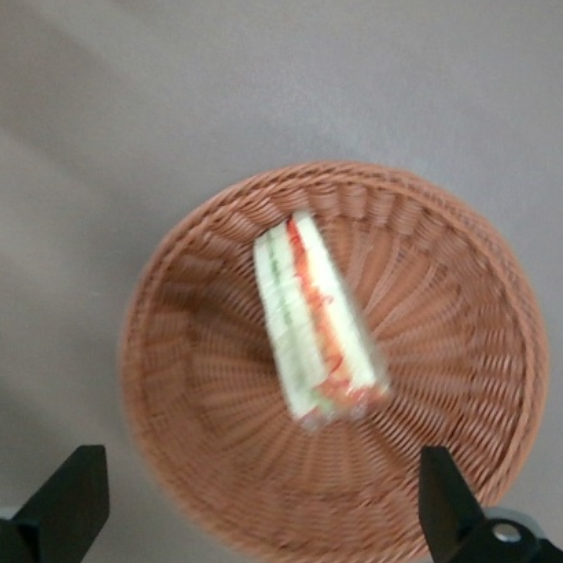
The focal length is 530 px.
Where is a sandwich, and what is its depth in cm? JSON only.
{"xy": [315, 320], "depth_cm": 31.3}
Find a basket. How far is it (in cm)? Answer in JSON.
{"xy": [441, 360], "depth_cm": 40.0}
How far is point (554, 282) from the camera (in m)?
0.407
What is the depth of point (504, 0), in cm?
38.3
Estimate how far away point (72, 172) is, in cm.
40.3
